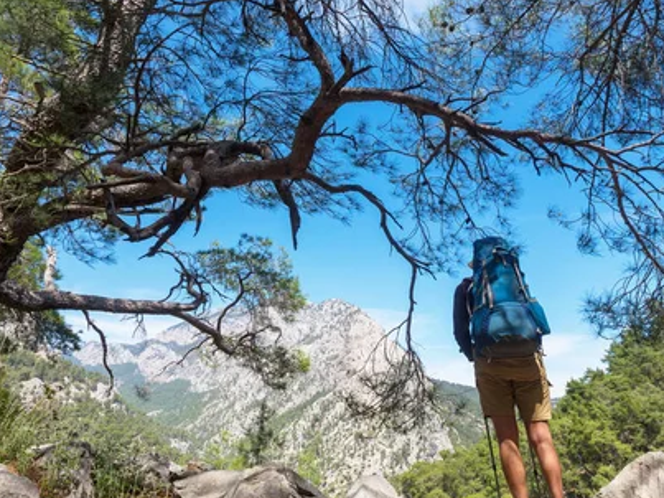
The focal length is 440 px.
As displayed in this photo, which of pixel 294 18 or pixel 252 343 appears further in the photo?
pixel 252 343

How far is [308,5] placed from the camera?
10.4 ft

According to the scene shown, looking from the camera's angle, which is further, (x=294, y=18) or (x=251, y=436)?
(x=251, y=436)

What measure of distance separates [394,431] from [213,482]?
61.8 inches

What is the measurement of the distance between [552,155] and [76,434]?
3.49m

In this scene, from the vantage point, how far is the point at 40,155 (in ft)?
9.75

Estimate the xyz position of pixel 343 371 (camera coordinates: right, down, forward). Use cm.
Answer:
(11, 102, 368)

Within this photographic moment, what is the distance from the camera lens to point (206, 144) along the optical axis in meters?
3.49

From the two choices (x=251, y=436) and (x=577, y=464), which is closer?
(x=251, y=436)

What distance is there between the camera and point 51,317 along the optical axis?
7781 millimetres

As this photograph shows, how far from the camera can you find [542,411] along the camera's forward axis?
8.09 ft

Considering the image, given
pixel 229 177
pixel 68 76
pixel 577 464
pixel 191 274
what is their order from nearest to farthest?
pixel 68 76, pixel 229 177, pixel 191 274, pixel 577 464

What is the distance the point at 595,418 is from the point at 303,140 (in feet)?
115

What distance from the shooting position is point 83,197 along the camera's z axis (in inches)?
134

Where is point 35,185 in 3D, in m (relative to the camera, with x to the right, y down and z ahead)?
(-1.78, -0.38, 2.78)

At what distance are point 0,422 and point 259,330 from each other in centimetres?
324

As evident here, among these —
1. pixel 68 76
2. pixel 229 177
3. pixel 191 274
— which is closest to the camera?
pixel 68 76

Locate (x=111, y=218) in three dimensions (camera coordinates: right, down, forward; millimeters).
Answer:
(-1525, -213, 3173)

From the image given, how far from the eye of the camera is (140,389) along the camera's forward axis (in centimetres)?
797

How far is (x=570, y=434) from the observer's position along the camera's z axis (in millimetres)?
27251

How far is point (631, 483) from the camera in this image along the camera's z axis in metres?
2.59

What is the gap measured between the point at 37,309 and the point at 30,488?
333 centimetres

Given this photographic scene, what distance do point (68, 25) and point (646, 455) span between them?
474 cm
